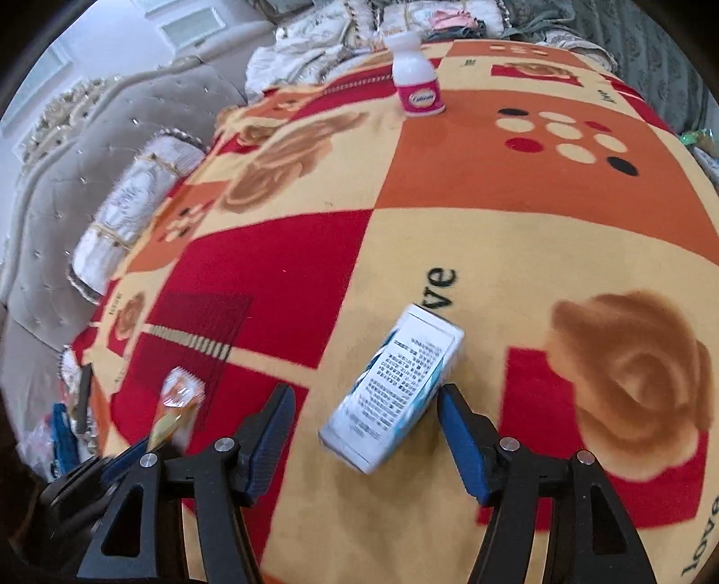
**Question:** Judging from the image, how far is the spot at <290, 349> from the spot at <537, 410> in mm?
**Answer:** 140mm

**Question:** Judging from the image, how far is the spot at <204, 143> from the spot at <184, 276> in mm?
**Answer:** 890mm

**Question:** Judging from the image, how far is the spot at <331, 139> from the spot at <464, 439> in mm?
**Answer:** 319mm

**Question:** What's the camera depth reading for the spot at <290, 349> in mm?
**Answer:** 165mm

